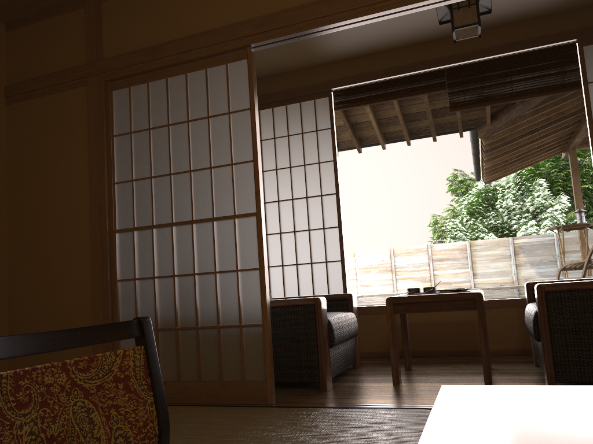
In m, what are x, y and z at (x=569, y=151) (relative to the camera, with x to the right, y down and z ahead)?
(4.19, -1.24, 7.88)

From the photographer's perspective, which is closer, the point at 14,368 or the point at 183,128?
the point at 14,368

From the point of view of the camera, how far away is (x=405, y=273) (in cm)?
1010

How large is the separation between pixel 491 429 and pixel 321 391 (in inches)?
87.0

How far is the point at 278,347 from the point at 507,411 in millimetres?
2216

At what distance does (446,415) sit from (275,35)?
238 centimetres

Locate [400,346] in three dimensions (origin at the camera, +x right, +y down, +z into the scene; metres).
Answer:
(0.82, 0.91, 4.06)

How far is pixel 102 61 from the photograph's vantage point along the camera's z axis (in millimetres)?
3161

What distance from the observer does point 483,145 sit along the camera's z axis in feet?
20.8

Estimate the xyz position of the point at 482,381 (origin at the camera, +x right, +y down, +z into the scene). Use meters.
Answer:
(1.04, 0.84, 2.88)

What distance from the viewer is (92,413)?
39.9 inches

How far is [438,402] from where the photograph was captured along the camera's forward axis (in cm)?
96

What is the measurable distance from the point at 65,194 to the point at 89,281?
58 cm

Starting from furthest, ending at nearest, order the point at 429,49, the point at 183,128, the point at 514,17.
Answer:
the point at 183,128 → the point at 429,49 → the point at 514,17

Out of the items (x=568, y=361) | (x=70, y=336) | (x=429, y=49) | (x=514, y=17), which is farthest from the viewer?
(x=429, y=49)

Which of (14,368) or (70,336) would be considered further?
(14,368)

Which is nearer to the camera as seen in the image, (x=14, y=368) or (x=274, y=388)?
(x=274, y=388)

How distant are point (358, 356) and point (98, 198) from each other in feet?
6.64

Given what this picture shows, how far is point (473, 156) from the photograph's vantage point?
7.07 m

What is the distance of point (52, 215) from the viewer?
3.22 m

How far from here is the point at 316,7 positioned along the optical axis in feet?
8.83

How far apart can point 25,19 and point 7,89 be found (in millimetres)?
488

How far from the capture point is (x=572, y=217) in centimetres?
1447
